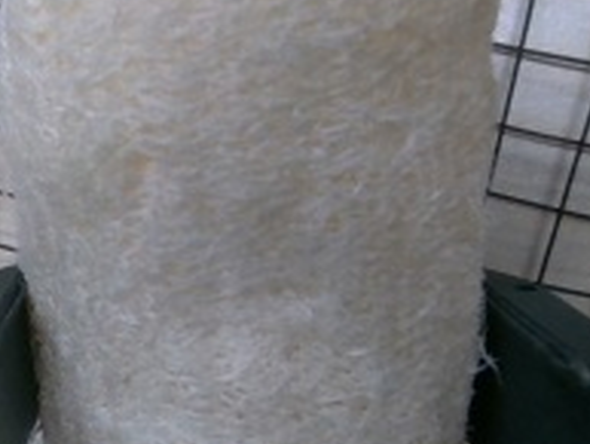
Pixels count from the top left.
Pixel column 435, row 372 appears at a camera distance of 70 millimeters.
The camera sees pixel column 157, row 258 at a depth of 59 millimeters.
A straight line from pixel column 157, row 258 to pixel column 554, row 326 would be 48 millimeters long.
